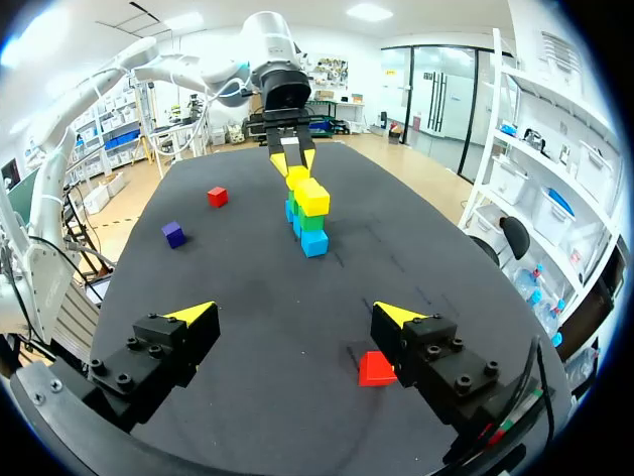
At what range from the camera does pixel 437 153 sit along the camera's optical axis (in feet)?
10.97

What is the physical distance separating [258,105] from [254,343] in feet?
12.90

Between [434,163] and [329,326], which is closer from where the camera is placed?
[329,326]

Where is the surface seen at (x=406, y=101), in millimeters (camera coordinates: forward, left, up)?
(3576, -1974, 2884)

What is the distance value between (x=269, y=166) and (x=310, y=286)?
428 millimetres

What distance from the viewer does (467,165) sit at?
279.1 centimetres

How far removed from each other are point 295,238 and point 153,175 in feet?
10.59

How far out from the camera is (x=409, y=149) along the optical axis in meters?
3.77

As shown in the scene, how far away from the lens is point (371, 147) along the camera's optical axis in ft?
11.60

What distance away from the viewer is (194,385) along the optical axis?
0.491 feet

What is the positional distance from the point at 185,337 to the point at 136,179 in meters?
3.67

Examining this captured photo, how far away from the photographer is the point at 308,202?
0.27 meters

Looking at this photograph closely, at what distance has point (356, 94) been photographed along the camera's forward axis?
4.00 meters

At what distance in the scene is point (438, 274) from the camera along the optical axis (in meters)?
0.29

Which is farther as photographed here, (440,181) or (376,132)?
(376,132)

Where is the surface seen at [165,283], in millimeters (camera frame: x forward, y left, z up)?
(244, 214, -68)

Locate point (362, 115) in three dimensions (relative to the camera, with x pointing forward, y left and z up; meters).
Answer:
(4.350, -1.111, 2.867)

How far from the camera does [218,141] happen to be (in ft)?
11.13

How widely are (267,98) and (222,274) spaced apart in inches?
10.52

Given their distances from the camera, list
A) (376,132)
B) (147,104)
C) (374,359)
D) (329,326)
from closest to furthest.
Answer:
1. (374,359)
2. (329,326)
3. (147,104)
4. (376,132)

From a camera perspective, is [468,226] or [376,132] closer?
[468,226]

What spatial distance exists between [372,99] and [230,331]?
5389 mm

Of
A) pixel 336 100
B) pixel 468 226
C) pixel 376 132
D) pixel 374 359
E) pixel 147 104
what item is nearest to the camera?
pixel 374 359
